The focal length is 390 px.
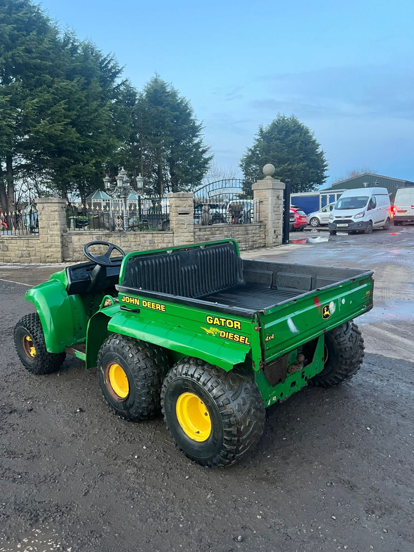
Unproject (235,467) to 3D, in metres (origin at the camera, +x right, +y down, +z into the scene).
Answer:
(0.20, 1.37, 2.78)

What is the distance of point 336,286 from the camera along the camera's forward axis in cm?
315

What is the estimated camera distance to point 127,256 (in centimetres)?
337

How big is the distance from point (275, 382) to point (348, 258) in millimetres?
10034

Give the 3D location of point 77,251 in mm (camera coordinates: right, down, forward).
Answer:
(-4485, -831, 13461)

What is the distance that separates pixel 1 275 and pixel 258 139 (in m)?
40.2

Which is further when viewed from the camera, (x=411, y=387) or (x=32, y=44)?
(x=32, y=44)

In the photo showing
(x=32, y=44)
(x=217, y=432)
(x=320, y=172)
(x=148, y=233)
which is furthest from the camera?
(x=320, y=172)

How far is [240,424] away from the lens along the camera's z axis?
2.50m

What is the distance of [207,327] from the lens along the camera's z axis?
266 cm

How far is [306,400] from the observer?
12.1 ft

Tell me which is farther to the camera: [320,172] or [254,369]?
[320,172]

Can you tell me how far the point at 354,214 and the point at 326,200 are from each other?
12.6m

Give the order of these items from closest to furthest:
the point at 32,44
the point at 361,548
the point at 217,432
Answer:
1. the point at 361,548
2. the point at 217,432
3. the point at 32,44

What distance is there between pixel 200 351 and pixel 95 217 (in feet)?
40.5

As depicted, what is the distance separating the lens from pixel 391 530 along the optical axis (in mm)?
2205

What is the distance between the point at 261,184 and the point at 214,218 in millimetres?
2504

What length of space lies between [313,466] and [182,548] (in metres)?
1.10

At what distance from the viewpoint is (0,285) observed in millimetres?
9727

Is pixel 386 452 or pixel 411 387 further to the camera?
pixel 411 387

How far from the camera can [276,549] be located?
209 cm

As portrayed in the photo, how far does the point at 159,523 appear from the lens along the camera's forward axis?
89.8 inches

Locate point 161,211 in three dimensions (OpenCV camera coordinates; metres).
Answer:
(-1.66, -2.36, 14.22)
